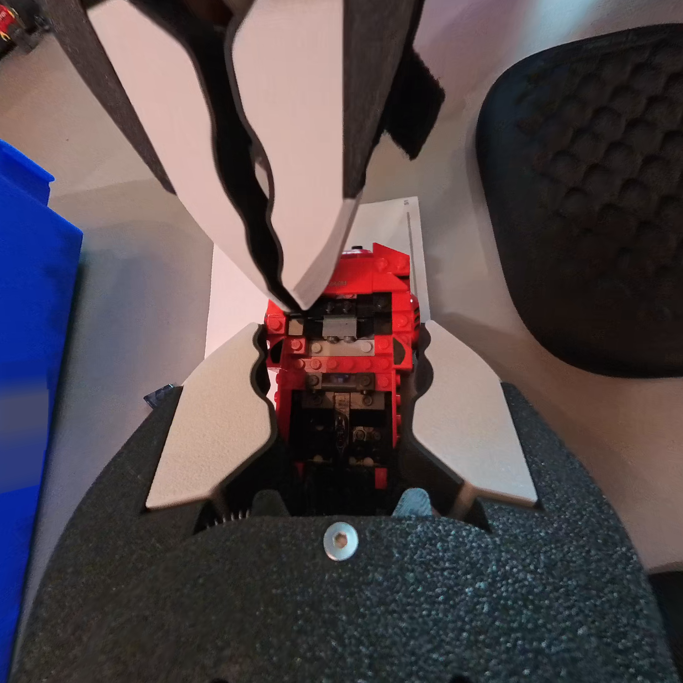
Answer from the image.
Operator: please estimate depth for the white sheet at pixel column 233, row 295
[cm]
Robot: 17.5 cm.
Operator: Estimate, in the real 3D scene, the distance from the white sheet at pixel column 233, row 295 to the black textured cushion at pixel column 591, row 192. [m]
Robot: 0.192 m.
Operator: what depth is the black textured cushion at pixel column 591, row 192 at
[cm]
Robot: 13.4 cm.
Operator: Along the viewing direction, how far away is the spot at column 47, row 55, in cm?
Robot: 27.8 cm.
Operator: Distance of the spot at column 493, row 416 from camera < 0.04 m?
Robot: No.
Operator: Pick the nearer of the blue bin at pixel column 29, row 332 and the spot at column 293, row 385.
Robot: The spot at column 293, row 385.
